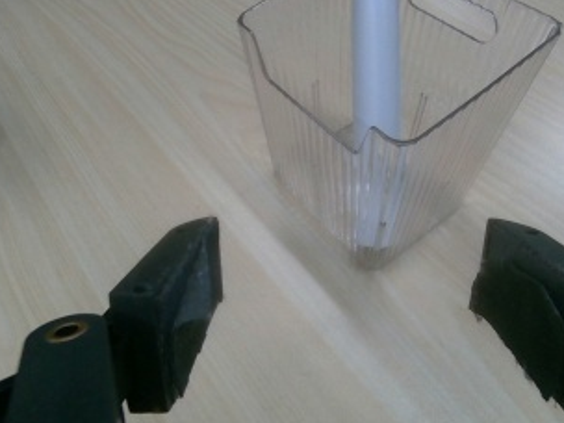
**Tell me which of the point at (301,390) and the point at (177,158) sits nearer to the lens.**
point at (301,390)

**distance the point at (110,175) and the point at (448,58)
Measure in m. Number only.**
0.223

**What's the z-distance of the point at (444,308) from the camera? Measure in m. Number only.**
0.208

**Between the point at (294,217) and the point at (561,58), which is at greater depth?**
point at (561,58)

**how far away is the point at (301,390) from the point at (294,217)
Measure in m. Number only.**
0.100

